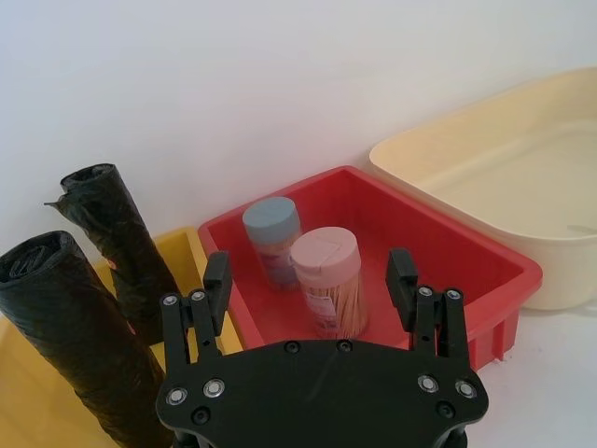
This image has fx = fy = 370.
### How far is the point at <293, 308> from where the picture was taken?
Options: 338 millimetres | 156 millimetres
338 millimetres

### Going by depth from the camera, is the point at <164, 313> the nearer one relative to the point at <118, 63>?
Options: Yes | No
Yes

### the depth at the point at <115, 83>?
Options: 156 millimetres | 305 millimetres | 597 millimetres
305 millimetres

### please estimate depth for the point at <536, 332>
Options: 269 millimetres | 130 millimetres
269 millimetres

### Does the point at <237, 99> lie beyond 500 millimetres of the camera?
Options: Yes | No
No

### What's the depth to the point at <397, 182>?
Options: 622 millimetres | 348 millimetres | 1113 millimetres
348 millimetres

### Estimate how far the point at <293, 308> lies from the point at <164, 313> in the physical scene.
Options: 426 millimetres | 201 millimetres
201 millimetres

